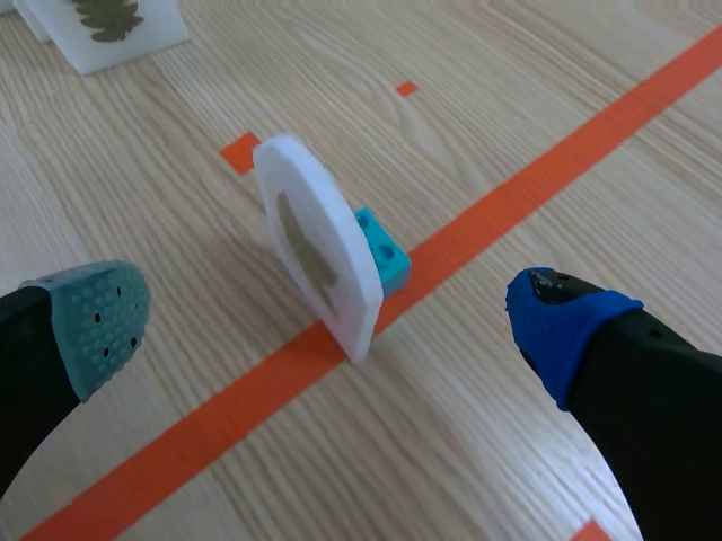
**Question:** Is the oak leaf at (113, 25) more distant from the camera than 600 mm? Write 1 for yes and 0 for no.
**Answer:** 0

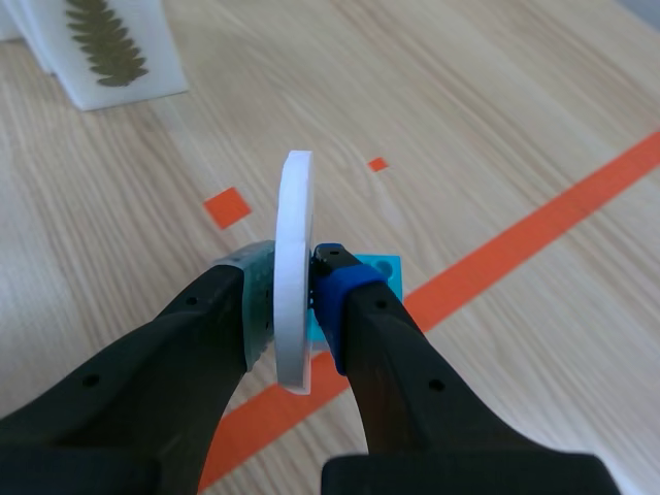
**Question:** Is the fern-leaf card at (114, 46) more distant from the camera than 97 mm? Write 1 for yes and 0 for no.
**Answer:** 1

